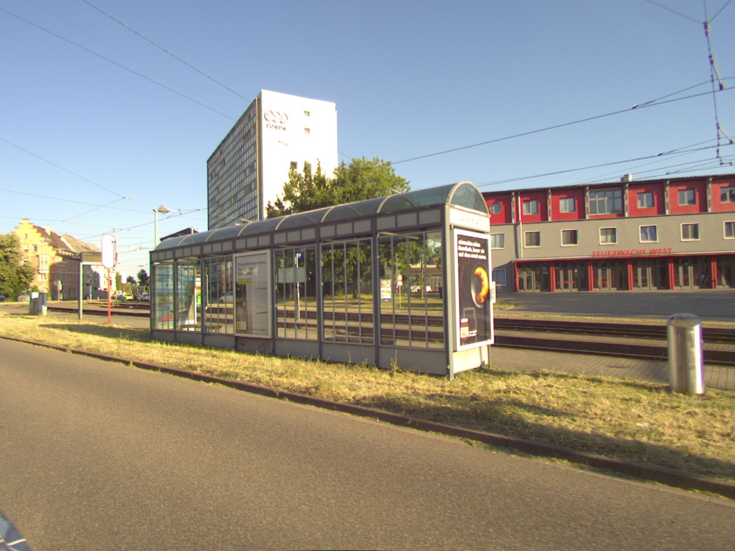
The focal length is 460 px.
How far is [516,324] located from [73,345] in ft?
55.1

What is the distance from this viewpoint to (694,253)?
5066 centimetres

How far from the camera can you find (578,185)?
53.6 metres

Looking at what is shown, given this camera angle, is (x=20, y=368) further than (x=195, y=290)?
No

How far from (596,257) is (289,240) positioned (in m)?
51.2

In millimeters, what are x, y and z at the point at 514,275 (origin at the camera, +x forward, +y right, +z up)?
(55063, 17217, -11)

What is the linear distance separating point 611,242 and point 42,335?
54787 millimetres

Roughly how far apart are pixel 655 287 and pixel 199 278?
54.5 meters

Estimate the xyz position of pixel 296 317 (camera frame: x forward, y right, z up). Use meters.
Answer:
(9.23, -1.45, -0.83)

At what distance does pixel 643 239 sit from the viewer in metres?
52.6

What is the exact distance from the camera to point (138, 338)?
12579 millimetres

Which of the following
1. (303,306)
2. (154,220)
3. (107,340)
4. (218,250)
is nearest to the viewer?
(303,306)

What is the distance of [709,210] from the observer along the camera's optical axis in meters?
51.5

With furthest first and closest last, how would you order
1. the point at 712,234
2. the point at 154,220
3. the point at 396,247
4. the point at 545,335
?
the point at 712,234
the point at 154,220
the point at 545,335
the point at 396,247

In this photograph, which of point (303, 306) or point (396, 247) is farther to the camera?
point (303, 306)

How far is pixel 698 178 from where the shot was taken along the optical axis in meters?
52.1

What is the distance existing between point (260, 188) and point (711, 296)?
190ft

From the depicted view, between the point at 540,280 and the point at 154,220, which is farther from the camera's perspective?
the point at 540,280

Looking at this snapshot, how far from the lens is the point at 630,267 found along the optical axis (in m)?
52.7

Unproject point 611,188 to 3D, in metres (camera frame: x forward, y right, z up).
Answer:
(53.87, 27.74, 9.59)

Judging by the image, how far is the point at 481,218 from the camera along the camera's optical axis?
8.11m

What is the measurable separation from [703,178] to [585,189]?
38.4 ft

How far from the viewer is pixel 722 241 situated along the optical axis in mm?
50988
